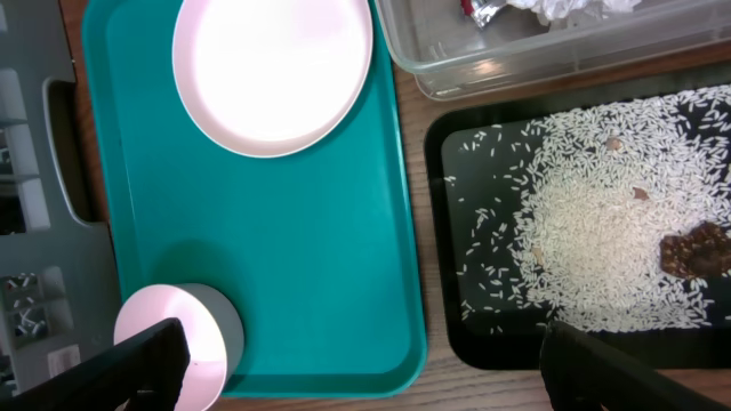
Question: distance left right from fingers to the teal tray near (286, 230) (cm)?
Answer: Left: 7.1 centimeters.

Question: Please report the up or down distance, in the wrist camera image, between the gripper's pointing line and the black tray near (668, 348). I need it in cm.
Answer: Down: 13.4 centimeters.

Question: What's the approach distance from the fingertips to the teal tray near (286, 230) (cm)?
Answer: ~22.7 centimeters.

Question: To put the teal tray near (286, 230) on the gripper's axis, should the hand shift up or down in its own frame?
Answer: Down.

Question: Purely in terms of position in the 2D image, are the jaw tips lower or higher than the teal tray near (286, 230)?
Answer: Lower.

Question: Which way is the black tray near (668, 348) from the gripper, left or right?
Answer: Right.

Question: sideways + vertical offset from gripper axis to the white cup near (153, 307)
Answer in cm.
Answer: Left: 19.6 centimeters, then down: 16.0 centimeters.

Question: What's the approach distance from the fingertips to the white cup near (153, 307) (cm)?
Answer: ~19.9 centimeters.

